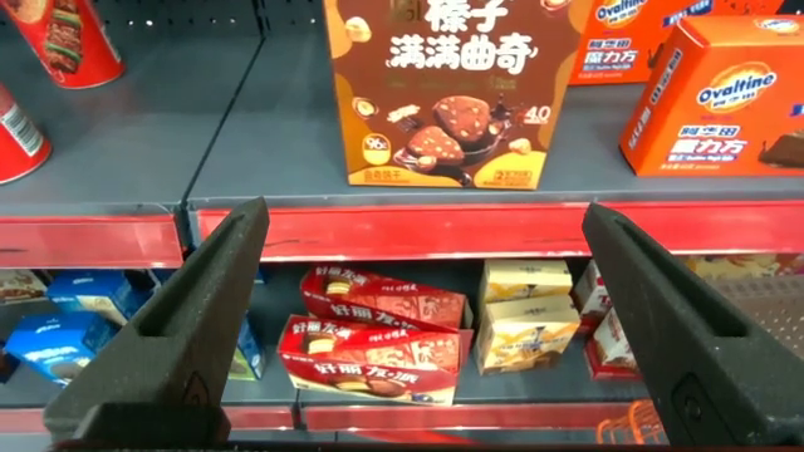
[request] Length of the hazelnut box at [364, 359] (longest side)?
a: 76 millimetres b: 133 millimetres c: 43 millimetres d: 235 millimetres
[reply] d
